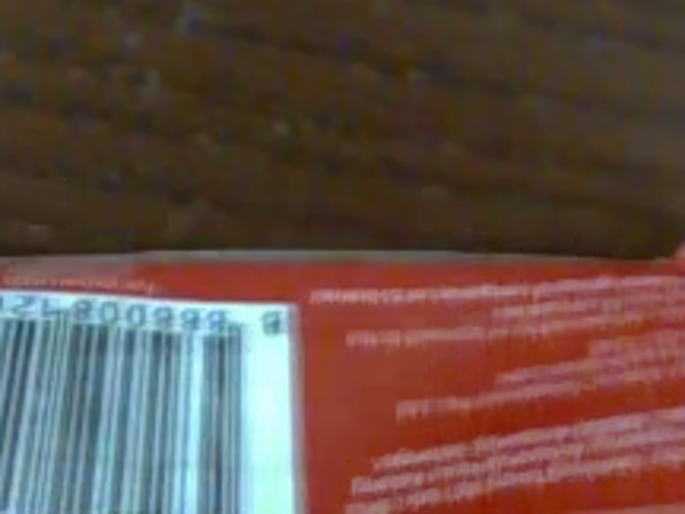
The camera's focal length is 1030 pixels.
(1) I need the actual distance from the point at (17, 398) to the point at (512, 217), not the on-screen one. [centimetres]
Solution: about 4.0cm
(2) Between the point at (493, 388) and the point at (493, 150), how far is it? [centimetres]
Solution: about 2.0cm
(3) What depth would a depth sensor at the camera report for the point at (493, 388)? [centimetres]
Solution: about 6.9cm
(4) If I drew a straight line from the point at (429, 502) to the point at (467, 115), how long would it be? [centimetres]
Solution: about 3.0cm
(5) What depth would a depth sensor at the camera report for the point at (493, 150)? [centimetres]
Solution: about 8.0cm
